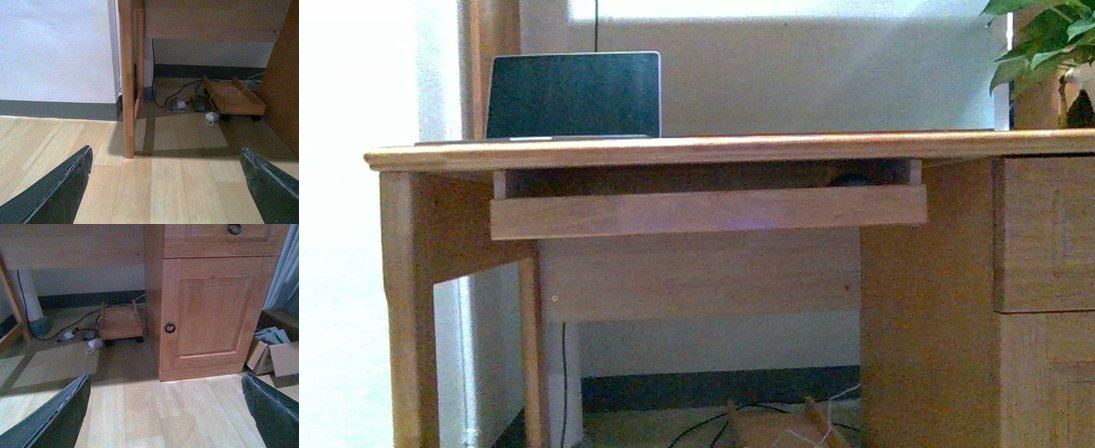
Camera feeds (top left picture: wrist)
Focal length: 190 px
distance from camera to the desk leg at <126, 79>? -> ~0.625 m
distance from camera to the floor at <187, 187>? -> ~0.677 m
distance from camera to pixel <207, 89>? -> ~1.310 m
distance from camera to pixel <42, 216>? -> ~0.062 m
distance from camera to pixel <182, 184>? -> ~0.685 m
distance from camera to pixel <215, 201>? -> ~0.628 m
